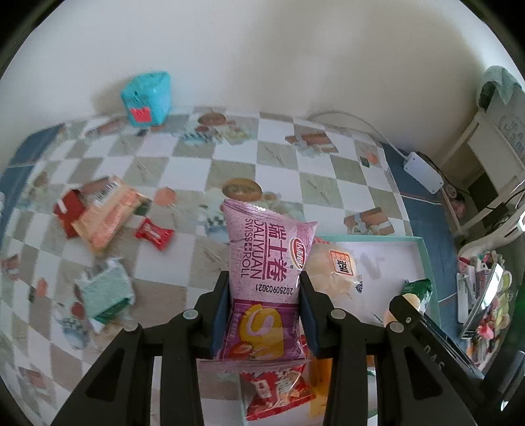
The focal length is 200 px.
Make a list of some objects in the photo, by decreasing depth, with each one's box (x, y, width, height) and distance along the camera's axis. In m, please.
white power adapter: [404, 152, 40, 42], 0.357 m
green snack package: [133, 199, 19, 17], 0.224 m
red snack package: [135, 218, 40, 33], 0.201 m
green snack package: [401, 279, 31, 34], 0.190 m
clear wrapped bread: [304, 243, 56, 55], 0.175 m
orange snack package: [72, 176, 73, 79], 0.172 m
green snack package: [77, 258, 58, 66], 0.150 m
red snack package: [241, 363, 74, 58], 0.122 m

